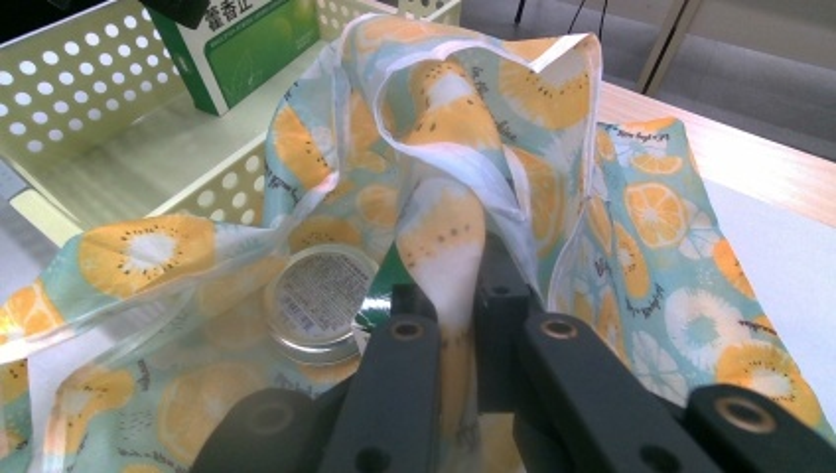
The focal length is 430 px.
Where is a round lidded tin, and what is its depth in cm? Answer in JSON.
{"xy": [318, 296], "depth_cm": 21.0}
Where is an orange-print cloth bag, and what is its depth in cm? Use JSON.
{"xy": [444, 225], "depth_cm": 9.1}
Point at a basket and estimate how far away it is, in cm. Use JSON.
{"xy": [87, 89], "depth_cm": 31.7}
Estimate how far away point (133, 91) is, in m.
0.342
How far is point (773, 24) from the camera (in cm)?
110.5
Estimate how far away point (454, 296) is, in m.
0.085
